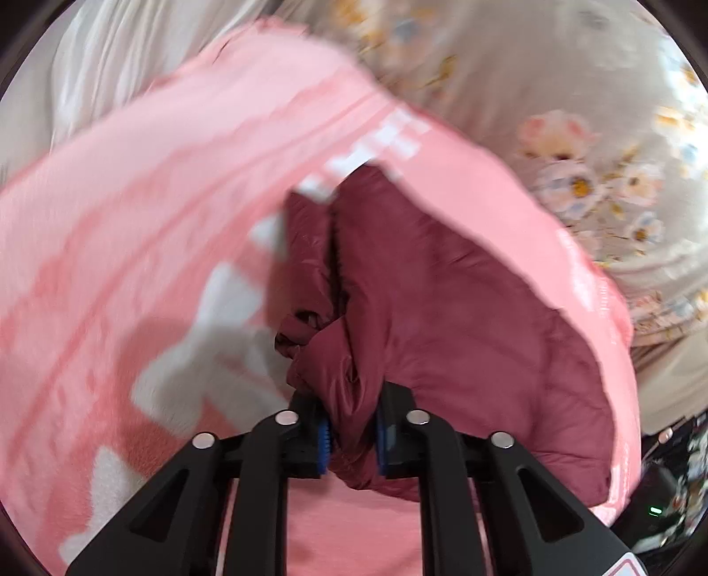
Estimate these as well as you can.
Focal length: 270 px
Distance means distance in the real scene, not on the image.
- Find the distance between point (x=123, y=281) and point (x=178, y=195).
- Approximately 96 millimeters.
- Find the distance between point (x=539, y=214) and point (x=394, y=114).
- Approximately 443 millimeters.
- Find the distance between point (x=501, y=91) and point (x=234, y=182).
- Approximately 595 millimeters.
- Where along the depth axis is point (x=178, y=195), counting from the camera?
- Approximately 194 millimeters.
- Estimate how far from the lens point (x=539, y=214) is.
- Approximately 576 millimeters.
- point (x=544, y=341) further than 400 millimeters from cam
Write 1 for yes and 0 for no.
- 0
